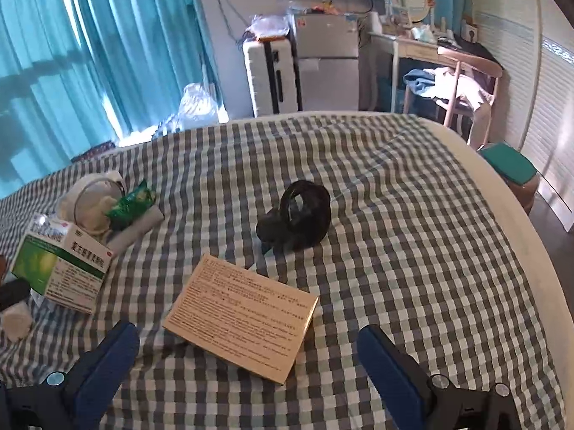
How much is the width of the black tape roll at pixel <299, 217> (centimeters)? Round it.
7 centimeters
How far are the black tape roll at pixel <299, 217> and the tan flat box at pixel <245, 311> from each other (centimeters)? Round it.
10 centimeters
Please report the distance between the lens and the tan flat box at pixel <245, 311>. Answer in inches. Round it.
8 inches
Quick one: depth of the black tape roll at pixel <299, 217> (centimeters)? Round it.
23 centimeters
